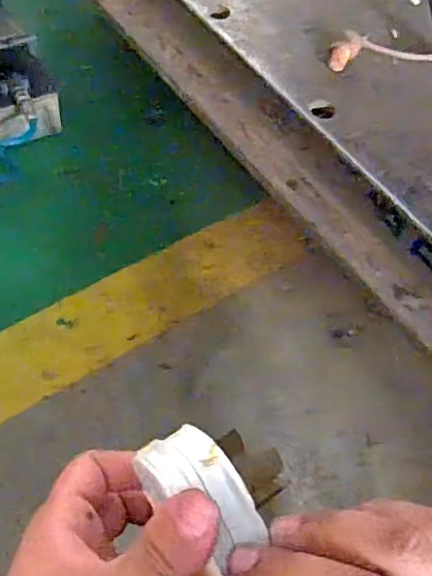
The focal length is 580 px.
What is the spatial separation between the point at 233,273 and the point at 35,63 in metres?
0.520

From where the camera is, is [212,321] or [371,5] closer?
[371,5]

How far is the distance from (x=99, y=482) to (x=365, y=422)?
0.703 meters

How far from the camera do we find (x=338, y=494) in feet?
2.946

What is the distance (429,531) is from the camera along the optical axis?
0.751 ft

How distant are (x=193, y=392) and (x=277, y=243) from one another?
296 millimetres

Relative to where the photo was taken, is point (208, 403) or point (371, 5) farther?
point (208, 403)

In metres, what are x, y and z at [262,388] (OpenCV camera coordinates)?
(0.072, 0.160, 0.955)

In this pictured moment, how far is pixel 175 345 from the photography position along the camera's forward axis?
956 mm

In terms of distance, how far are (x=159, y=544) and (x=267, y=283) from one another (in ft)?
2.598

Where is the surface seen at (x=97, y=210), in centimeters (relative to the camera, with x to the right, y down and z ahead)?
(-23.6, -15.5, 111.9)

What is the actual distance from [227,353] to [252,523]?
0.729 m

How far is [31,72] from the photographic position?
996mm

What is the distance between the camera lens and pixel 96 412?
88.3 centimetres

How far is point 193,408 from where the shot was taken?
94.0 cm

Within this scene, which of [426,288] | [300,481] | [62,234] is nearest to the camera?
[426,288]

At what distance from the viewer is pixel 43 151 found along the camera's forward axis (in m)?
1.068

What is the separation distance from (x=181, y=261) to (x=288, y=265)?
0.604 feet

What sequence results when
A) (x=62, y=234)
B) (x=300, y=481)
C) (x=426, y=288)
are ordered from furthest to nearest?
(x=62, y=234), (x=300, y=481), (x=426, y=288)

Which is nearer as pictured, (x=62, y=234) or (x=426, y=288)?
(x=426, y=288)

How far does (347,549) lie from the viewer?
0.222 metres

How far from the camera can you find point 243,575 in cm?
22.5

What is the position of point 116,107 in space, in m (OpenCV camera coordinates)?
(-0.192, -0.348, 1.077)
